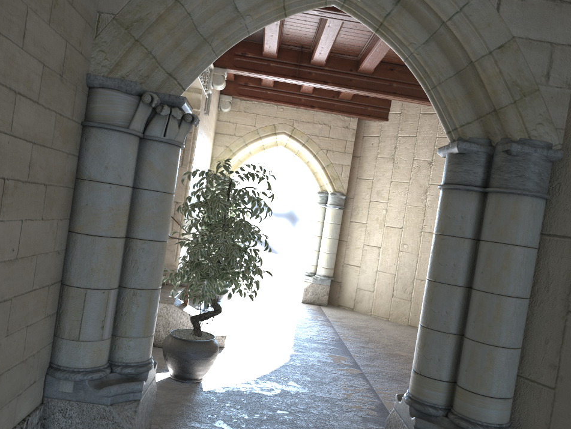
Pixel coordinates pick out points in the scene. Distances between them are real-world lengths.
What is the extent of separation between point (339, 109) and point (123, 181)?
6.11 metres

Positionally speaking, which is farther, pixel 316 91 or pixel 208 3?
pixel 316 91

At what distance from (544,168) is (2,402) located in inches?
94.7

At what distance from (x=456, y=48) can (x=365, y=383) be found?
2.88m

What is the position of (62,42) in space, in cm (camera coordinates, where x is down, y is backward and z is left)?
(-63, -199, 82)

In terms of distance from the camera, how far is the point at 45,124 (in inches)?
76.1

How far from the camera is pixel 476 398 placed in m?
2.40

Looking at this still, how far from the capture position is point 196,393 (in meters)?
3.52

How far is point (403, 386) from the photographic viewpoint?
4454 millimetres

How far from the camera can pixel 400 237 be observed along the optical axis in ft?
25.5

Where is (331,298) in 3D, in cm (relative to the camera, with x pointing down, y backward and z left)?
(134, -847, -73)

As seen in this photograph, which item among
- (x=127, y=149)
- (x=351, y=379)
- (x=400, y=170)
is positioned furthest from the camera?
(x=400, y=170)

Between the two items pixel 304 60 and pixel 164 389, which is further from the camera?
pixel 304 60

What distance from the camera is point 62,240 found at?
226 centimetres

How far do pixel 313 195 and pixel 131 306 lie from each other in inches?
305

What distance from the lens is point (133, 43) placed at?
7.65 ft

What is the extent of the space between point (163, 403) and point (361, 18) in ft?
8.17

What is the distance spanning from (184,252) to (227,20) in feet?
14.0

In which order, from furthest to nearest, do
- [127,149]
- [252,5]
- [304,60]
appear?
[304,60] → [252,5] → [127,149]

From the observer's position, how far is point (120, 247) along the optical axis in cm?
238

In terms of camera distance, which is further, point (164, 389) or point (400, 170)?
point (400, 170)

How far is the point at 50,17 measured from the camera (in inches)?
73.1

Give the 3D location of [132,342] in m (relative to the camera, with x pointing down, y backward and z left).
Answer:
(0.60, -2.47, 0.72)
